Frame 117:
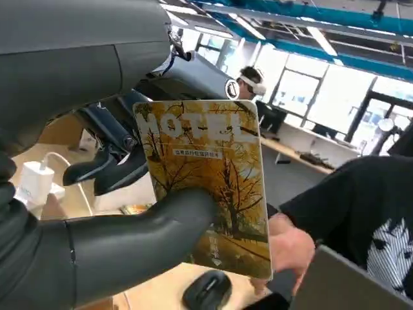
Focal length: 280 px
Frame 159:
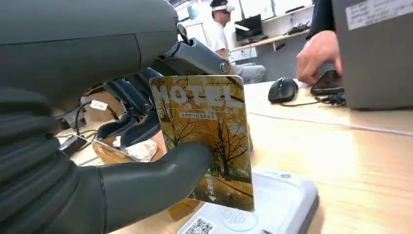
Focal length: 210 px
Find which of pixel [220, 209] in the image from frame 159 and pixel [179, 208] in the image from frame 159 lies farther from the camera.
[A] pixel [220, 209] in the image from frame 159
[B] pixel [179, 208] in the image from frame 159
B
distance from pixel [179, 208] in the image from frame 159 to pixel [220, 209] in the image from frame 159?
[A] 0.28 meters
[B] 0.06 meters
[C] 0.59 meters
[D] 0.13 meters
B
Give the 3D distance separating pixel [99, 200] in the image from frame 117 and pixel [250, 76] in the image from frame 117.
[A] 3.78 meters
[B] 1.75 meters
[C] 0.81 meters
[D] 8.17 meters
B
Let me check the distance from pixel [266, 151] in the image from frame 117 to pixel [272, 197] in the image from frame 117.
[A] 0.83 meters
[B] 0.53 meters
B
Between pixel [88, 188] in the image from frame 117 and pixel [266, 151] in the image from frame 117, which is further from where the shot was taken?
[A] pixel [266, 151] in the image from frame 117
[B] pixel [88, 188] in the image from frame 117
A
